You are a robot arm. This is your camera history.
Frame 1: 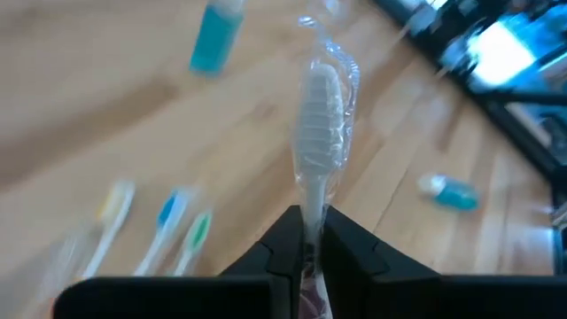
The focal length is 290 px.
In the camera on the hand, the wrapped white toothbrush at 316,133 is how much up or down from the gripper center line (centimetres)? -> 3.4 cm up.
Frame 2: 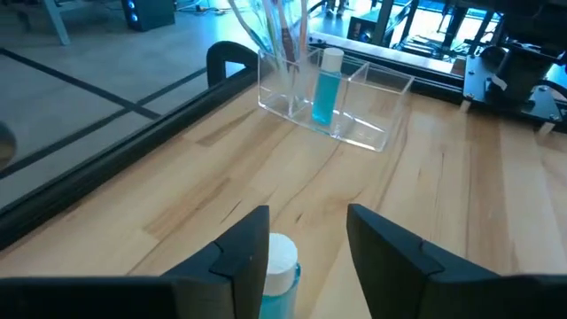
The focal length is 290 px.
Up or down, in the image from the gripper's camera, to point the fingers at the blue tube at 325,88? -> Up.
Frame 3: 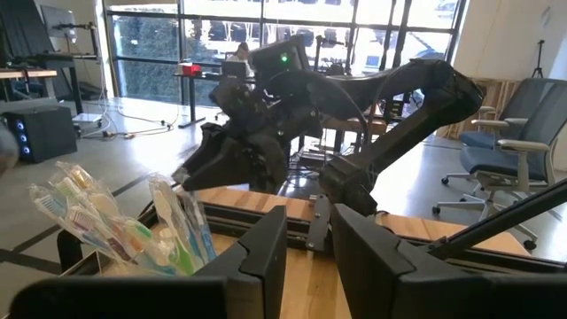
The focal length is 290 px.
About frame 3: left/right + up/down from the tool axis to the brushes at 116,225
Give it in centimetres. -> 19.8 cm to the left and 11.8 cm down.
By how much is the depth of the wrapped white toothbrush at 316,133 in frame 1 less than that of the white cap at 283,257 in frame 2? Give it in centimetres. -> 4.7 cm.
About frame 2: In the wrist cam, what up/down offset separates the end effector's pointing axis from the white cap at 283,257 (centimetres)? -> 3.1 cm down.
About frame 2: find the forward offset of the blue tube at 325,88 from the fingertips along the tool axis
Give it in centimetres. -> 25.7 cm.
